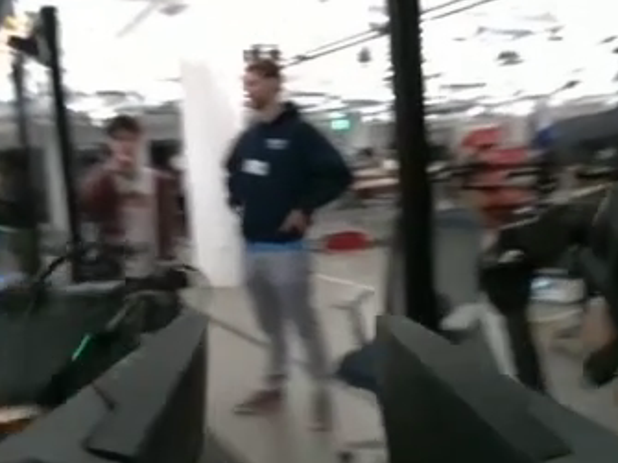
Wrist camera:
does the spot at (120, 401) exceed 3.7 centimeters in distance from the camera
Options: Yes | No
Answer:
Yes
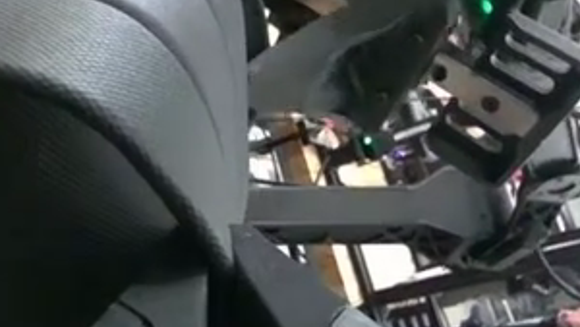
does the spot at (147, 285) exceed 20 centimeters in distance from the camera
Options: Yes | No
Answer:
No
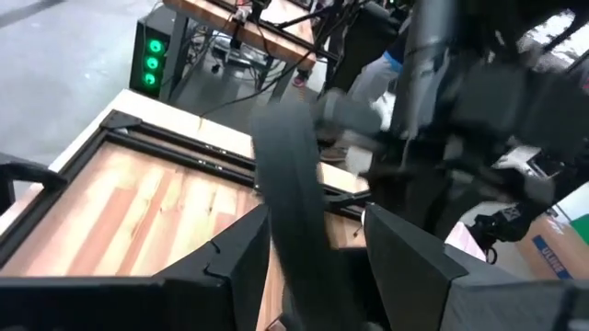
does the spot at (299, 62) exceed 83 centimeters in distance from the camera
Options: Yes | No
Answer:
Yes
